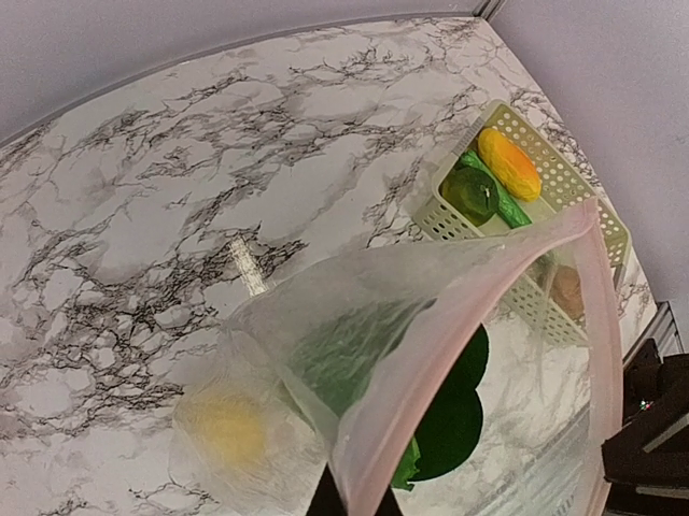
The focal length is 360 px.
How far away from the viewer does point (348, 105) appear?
46.2 centimetres

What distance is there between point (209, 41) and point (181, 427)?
505 mm

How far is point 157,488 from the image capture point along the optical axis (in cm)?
29.4

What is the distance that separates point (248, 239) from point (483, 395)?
33.2 cm

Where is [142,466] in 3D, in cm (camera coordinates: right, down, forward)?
(-21.7, 20.9, 29.6)

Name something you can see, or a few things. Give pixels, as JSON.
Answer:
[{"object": "zipper", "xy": [603, 323]}]

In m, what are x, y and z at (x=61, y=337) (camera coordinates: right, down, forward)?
(-0.317, 0.078, 0.306)

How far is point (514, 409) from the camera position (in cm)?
40.9

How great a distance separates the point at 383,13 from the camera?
21.17 inches

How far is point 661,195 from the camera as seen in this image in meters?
0.487

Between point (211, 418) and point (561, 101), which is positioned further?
point (561, 101)

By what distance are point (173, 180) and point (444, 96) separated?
1.338 ft

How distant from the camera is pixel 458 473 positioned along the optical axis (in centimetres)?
37.2

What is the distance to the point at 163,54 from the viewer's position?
1.340 feet

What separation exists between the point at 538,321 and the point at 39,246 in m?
0.627

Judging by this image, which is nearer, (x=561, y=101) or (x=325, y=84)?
(x=325, y=84)

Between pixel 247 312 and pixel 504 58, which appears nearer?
pixel 247 312

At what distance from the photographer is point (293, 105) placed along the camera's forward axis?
1.449 ft
